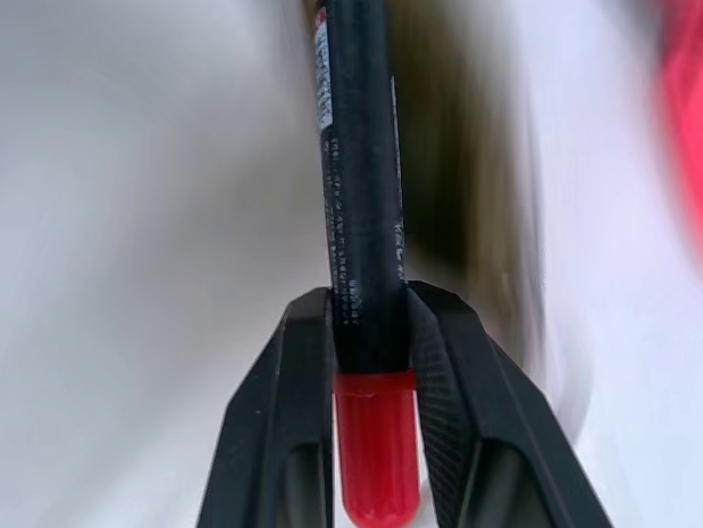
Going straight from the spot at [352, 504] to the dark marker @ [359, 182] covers 72 millimeters.
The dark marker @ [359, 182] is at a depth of 90 millimeters.
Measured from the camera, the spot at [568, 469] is 58 millimeters away.
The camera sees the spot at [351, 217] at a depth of 90 millimeters.
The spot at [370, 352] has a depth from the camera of 90 millimeters.
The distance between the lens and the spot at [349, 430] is 94 millimeters.
